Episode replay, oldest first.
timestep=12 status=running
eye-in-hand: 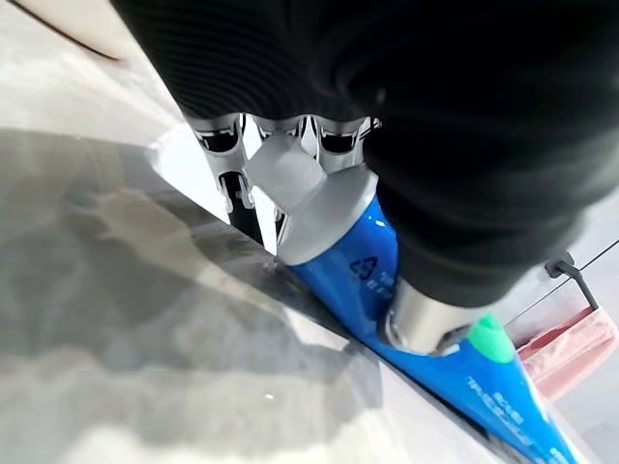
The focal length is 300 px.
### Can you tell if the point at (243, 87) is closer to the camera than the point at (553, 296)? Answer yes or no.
yes

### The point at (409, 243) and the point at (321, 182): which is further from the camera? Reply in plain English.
The point at (321, 182), I'd say.

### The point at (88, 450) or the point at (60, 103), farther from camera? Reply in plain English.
My answer is the point at (60, 103).

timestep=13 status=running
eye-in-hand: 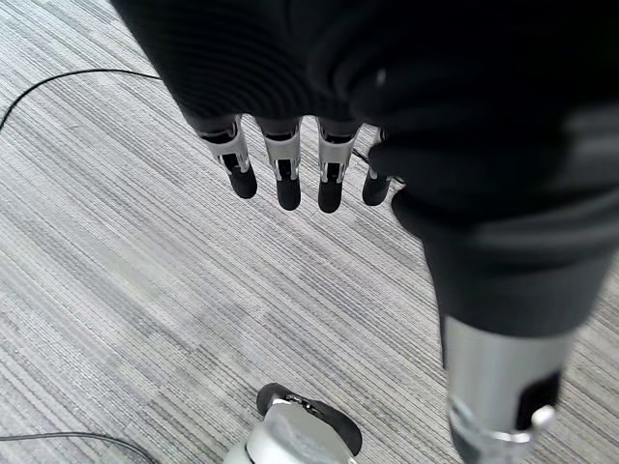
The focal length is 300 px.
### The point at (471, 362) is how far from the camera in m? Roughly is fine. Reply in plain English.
0.13 meters, roughly.

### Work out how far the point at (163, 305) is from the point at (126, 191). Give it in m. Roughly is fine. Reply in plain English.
That's roughly 0.24 meters.

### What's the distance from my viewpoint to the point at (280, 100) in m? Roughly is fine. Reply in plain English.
The depth is 0.07 meters.

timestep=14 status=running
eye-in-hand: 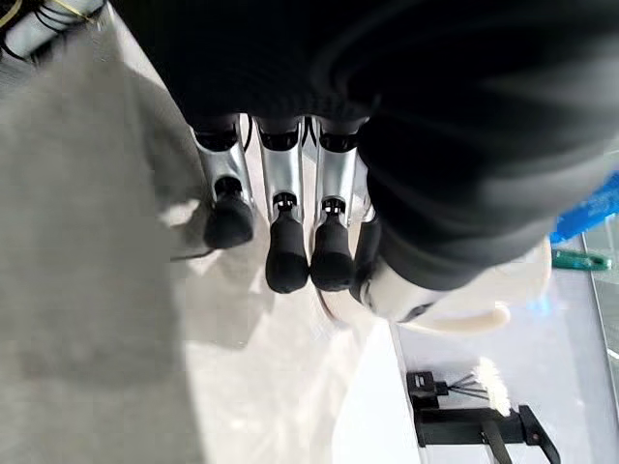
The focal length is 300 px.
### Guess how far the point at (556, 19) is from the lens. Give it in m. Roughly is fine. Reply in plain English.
Around 0.04 meters.

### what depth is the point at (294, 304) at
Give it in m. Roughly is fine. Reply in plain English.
Depth: 0.19 meters.

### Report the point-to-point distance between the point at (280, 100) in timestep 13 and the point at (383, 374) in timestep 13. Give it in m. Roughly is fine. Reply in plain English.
Straight line: 0.54 meters.

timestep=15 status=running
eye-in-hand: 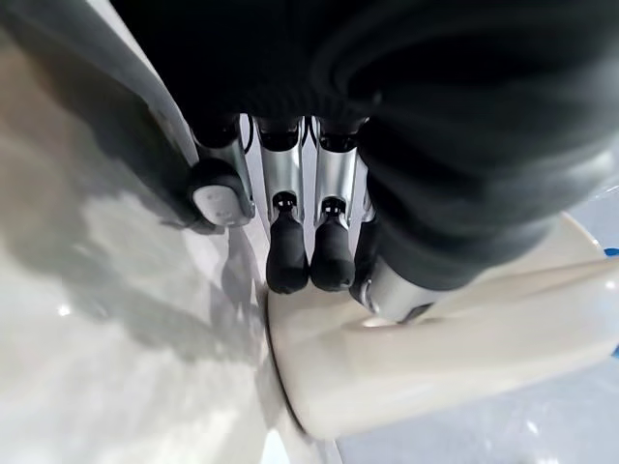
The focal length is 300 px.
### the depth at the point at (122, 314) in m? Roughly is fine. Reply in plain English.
The point at (122, 314) sits about 0.06 meters away.

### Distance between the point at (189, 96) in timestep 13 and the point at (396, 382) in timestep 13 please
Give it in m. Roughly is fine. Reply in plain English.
Estimated: 0.56 meters.

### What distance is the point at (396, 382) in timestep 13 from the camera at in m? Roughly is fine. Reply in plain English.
It's about 0.53 meters away.

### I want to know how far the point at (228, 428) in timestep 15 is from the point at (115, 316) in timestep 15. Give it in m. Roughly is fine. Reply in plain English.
Roughly 0.05 meters in a straight line.

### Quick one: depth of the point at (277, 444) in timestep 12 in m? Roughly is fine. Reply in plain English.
The depth is 0.09 meters.

